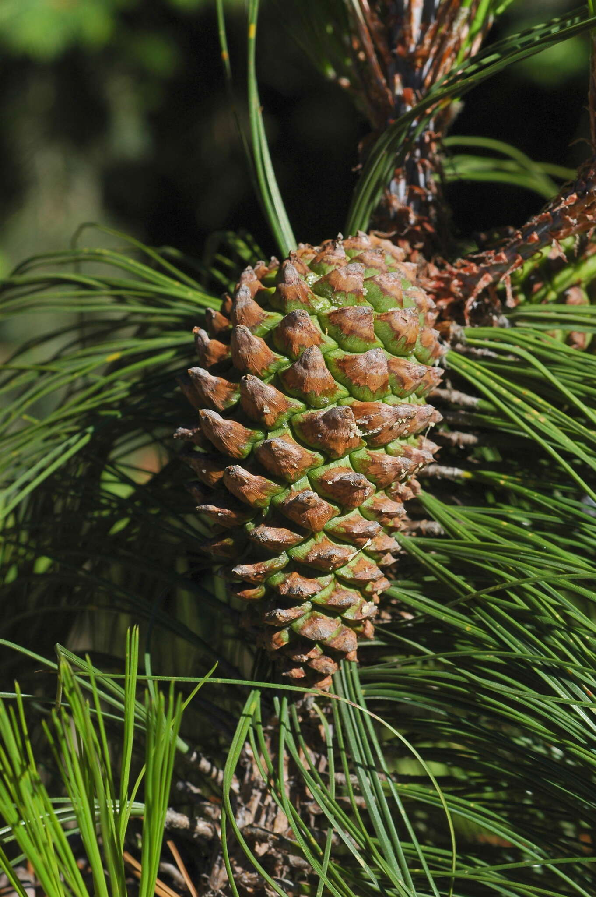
is the point at (362, 364) further away than 560 mm from cam
Return JSON. -> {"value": false}
What distance is there between the point at (538, 606) and the large green pine cone near (312, 438) in mm? Return JSON. -> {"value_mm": 88}
Between the point at (362, 364) and the point at (370, 569), how far is it in mm? Return JSON. -> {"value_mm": 61}
What's the camera depth reading for the large green pine cone near (312, 438) in mm? Return JSON. -> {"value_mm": 298}
